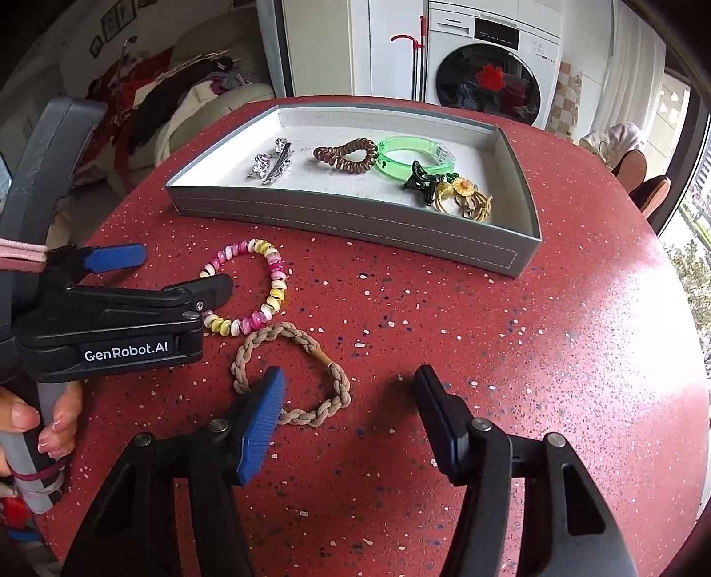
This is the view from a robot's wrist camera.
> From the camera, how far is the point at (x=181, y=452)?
63 mm
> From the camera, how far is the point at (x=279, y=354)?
136 mm
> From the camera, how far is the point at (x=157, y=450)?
60 mm
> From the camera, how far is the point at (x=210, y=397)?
124 mm
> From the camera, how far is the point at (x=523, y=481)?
91 mm
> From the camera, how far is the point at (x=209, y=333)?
146 mm
